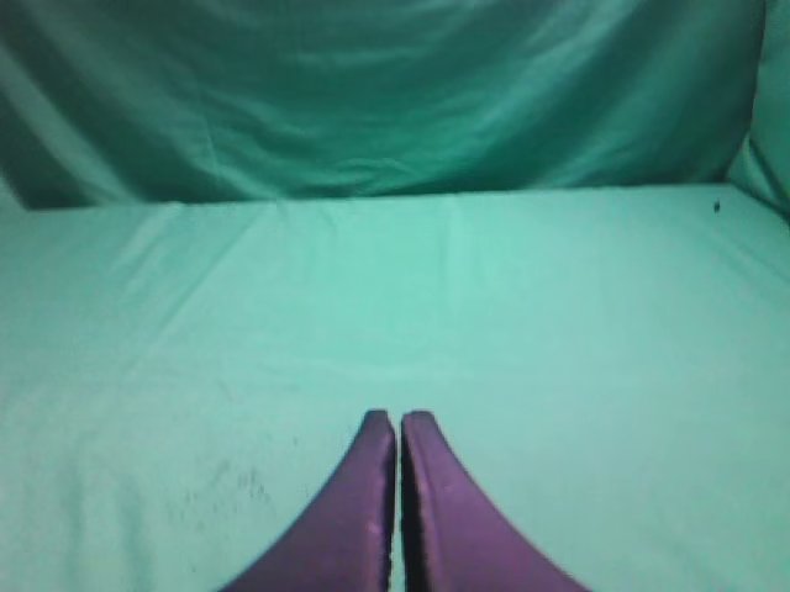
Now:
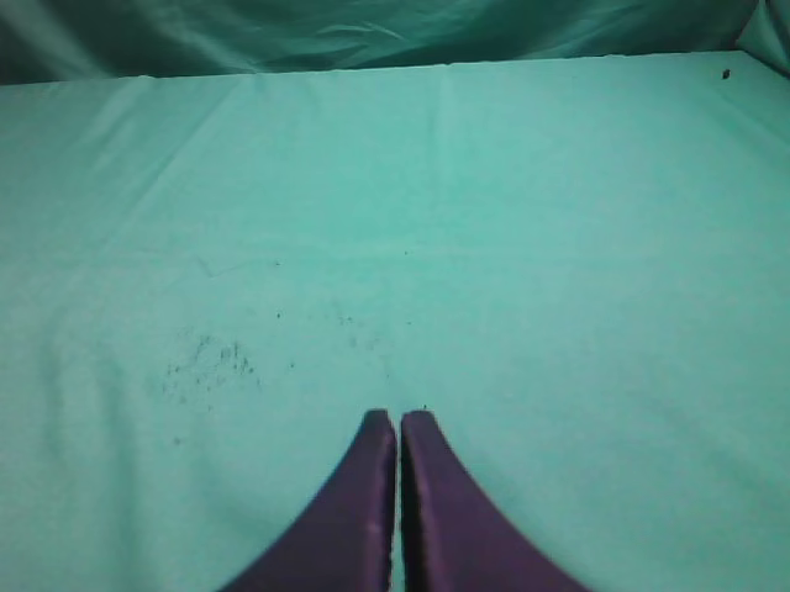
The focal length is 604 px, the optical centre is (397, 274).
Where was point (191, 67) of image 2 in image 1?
[219, 195]
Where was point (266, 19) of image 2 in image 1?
[290, 154]
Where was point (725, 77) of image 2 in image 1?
[716, 210]
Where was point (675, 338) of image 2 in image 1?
[683, 470]
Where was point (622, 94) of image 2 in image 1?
[620, 225]
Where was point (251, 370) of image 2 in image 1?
[267, 497]
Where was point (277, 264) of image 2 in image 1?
[294, 388]
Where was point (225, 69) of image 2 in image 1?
[250, 198]
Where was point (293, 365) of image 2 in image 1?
[308, 493]
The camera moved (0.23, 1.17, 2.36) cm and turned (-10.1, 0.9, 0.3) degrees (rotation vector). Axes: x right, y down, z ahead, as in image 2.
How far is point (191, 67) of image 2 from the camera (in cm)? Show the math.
Same point in image 1: (219, 195)
Lens distortion: small
Corrected for the turn = (219, 195) rotated by (10.1, -0.9, -0.3) degrees = (201, 83)
Parallax in y = 83 - 67 = 16 px
Pixels from centre = 83 - 274 = -191 px
Depth = (focal length * move down - pixels from centre * move ahead) / parallax = (604 * 1.17 - (-191) * 2.36) / 16 = (706.68 - (-450.76)) / 16 = 1157.44 / 16 = 72.3 cm
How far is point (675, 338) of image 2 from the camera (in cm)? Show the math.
Same point in image 1: (683, 470)
Lens distortion: small
Corrected for the turn = (683, 470) rotated by (10.1, -0.9, -0.3) degrees = (661, 355)
Parallax in y = 355 - 338 = 17 px
Pixels from centre = 355 - 274 = 81 px
Depth = (focal length * move down - pixels from centre * move ahead) / parallax = (604 * 1.17 - 81 * 2.36) / 17 = (706.68 - 191.16) / 17 = 515.52 / 17 = 30.3 cm
